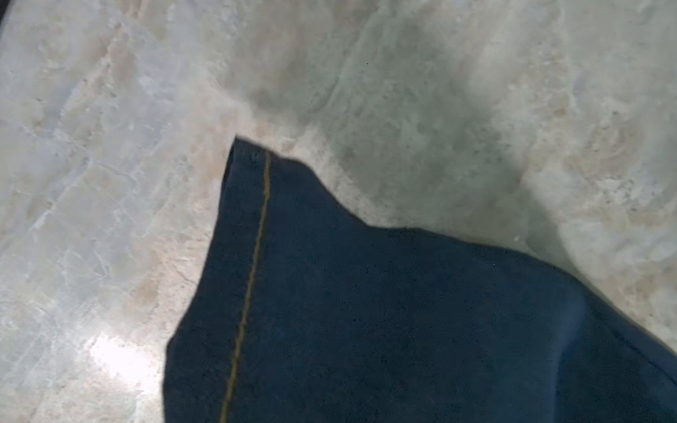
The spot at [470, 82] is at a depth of 0.197 meters.
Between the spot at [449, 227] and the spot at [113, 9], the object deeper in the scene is the spot at [449, 227].
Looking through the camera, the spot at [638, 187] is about 0.224 meters away.
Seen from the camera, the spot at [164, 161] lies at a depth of 0.170 meters.
